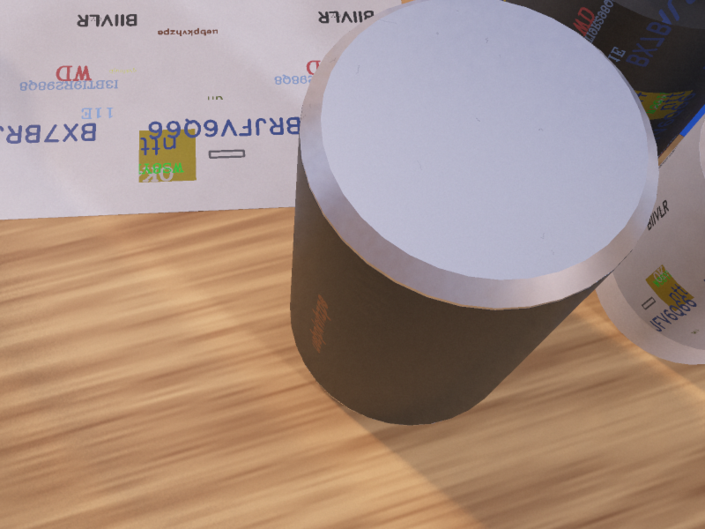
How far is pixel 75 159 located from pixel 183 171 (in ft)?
0.12

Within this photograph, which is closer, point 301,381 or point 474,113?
point 474,113

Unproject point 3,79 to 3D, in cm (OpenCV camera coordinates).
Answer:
(-12.4, -6.6, 27.7)

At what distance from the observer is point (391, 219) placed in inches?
5.71

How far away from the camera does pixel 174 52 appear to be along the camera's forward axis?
289 mm

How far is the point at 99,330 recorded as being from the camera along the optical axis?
24.4 cm

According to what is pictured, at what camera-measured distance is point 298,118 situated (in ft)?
0.93

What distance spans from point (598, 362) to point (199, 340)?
12.9cm

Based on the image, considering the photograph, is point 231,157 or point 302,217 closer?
point 302,217

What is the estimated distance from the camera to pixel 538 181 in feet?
0.50

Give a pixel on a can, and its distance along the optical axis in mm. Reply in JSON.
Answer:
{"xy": [457, 201], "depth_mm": 148}

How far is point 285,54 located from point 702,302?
17.0 cm

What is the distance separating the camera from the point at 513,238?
0.15 m

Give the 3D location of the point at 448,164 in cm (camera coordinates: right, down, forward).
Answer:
(1.9, -1.9, 15.1)

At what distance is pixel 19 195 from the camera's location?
260 millimetres

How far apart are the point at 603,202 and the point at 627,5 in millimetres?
78

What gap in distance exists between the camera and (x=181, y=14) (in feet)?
0.97

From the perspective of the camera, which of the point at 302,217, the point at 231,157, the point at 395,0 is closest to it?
the point at 302,217
